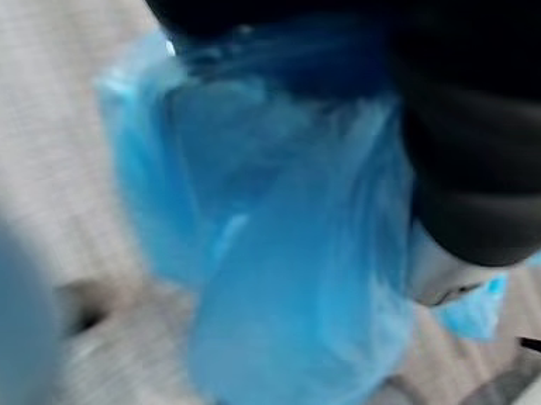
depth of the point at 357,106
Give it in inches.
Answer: around 3.5 in
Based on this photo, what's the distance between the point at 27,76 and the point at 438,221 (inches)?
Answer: around 24.6 in
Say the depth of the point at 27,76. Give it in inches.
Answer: around 23.3 in
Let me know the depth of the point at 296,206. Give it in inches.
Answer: around 4.1 in
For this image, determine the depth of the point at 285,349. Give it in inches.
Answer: around 4.7 in
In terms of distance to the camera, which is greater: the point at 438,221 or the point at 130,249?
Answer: the point at 130,249
